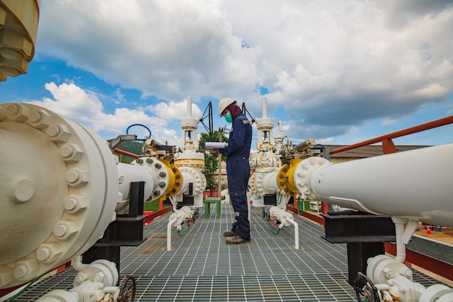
Quick check: how far is the vertical pipe near [399, 238] from the spot at pixel [377, 229]?
Answer:
0.37 meters
Report the depth value at the worker in blue coveralls.
Answer:
3.94 meters
what's the real distance the worker in blue coveralls near [237, 169] to the spot at pixel [1, 156]
Answer:
2.91 meters
From the camera, how far is the vertical pipe near [399, 238]?
Answer:
1.90 meters
From where this photo was taken, how far away is the spot at pixel [377, 229]?
Answer:
2.27 meters
Is the spot at pixel [33, 245] at less than 0.66 meters from the camera? Reply YES or NO.
Answer:
NO
What distance is there between the spot at pixel [33, 245] and the spot at pixel [17, 222]?
Answer:
0.17 meters
